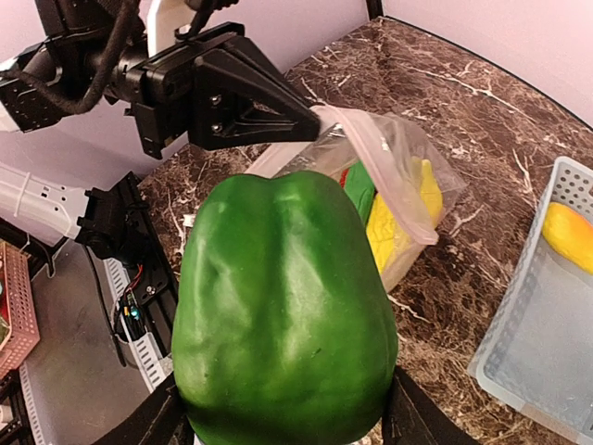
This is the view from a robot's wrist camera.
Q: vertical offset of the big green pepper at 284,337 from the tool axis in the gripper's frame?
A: 32 mm up
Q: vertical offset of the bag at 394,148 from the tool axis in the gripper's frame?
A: 54 mm up
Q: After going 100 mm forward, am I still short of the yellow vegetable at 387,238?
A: Yes
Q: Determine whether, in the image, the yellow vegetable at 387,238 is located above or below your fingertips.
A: Above
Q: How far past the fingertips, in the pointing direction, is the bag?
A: 98 mm
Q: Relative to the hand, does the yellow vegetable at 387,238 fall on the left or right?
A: Right
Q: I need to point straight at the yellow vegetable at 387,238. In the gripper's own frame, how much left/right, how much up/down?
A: 91 mm right and 47 mm down
